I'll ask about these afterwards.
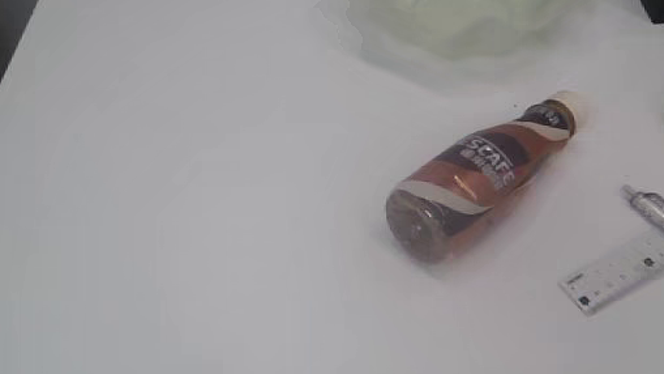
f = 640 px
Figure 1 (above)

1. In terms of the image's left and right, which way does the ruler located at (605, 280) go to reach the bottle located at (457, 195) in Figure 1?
left
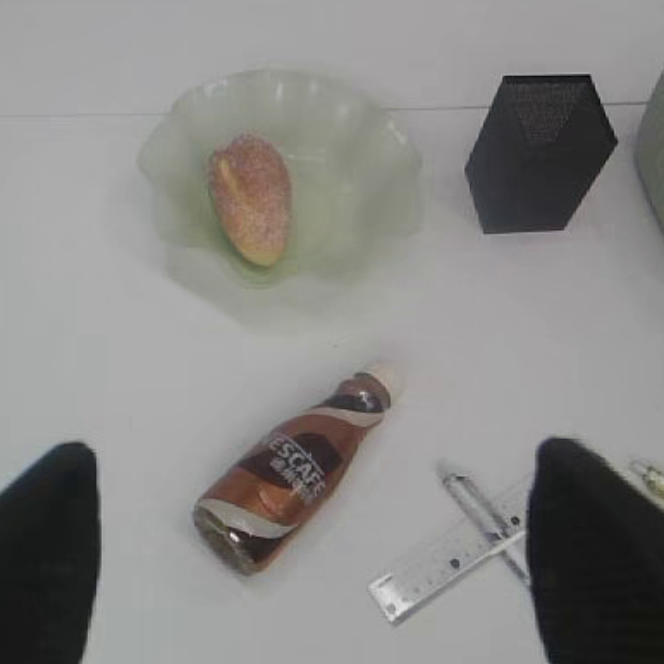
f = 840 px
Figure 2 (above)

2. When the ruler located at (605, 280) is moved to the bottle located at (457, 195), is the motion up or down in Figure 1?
up
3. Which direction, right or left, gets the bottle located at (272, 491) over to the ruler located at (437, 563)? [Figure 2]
right
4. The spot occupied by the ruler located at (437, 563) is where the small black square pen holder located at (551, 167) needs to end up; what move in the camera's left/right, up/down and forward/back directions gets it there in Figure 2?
99 mm to the left, then 266 mm down, then 86 mm back
